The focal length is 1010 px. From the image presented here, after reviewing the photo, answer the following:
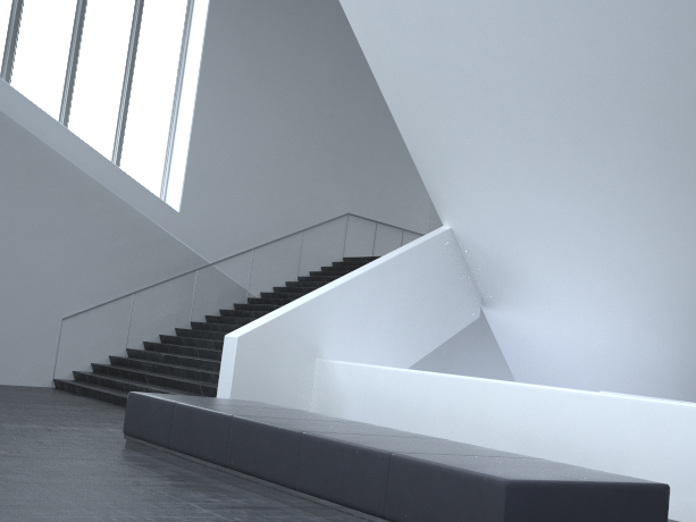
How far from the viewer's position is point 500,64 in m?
12.9

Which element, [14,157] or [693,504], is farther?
[14,157]

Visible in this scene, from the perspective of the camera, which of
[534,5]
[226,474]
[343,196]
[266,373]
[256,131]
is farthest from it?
[343,196]

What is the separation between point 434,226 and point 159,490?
20.1 meters

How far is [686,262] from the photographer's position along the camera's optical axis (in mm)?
12798

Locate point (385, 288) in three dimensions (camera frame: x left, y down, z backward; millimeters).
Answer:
(-616, 453, -16451)

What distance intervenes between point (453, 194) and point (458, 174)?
2.62ft

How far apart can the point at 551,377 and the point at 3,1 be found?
40.8ft

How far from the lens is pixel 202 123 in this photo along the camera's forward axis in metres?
21.4

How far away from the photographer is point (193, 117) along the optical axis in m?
21.3

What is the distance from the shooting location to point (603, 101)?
11.7 m

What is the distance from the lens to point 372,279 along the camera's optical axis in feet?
52.9

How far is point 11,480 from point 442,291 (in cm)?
1137

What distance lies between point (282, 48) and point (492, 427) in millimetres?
13852

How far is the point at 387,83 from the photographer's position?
16.0 m

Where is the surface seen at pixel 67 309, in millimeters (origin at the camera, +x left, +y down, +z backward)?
(5177, 890, -19152)

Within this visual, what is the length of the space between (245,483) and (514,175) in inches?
312

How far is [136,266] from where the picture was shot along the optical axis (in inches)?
799

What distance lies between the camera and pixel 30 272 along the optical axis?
1856 cm

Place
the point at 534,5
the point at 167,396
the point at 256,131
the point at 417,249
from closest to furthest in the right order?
1. the point at 167,396
2. the point at 534,5
3. the point at 417,249
4. the point at 256,131

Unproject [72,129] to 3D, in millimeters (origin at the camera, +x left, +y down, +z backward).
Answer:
(5284, -2526, -19808)

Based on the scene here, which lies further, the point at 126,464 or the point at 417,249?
the point at 417,249

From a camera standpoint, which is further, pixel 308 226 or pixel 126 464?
pixel 308 226
